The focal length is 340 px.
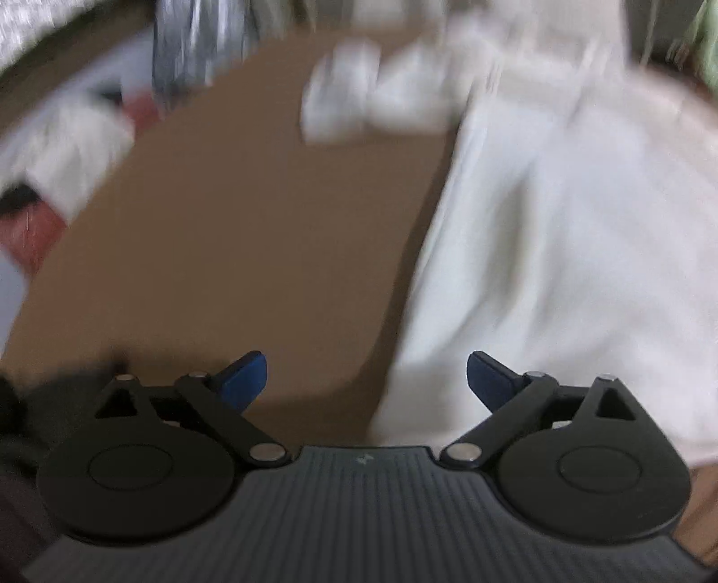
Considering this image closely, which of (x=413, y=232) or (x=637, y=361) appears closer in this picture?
(x=637, y=361)

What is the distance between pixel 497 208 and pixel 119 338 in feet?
1.134

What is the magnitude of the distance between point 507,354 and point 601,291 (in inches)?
3.82

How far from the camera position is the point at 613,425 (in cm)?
6.1

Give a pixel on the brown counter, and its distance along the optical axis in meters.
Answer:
(247,233), 0.280 meters

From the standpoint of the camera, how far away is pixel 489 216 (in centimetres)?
24.6

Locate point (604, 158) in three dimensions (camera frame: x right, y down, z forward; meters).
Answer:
(0.260, -0.144, 0.275)

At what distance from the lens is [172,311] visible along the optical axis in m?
0.248

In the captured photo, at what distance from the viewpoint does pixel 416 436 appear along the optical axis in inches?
7.00

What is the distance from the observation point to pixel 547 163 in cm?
27.5

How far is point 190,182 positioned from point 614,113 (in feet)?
1.824

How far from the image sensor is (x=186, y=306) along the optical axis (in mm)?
249

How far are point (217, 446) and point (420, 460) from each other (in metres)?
0.042

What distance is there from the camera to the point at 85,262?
0.308 metres

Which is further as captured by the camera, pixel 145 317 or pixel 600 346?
pixel 145 317

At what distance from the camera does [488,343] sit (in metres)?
0.198

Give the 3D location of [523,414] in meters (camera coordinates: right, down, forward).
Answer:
(0.041, 0.032, 0.076)

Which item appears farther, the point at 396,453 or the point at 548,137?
the point at 548,137
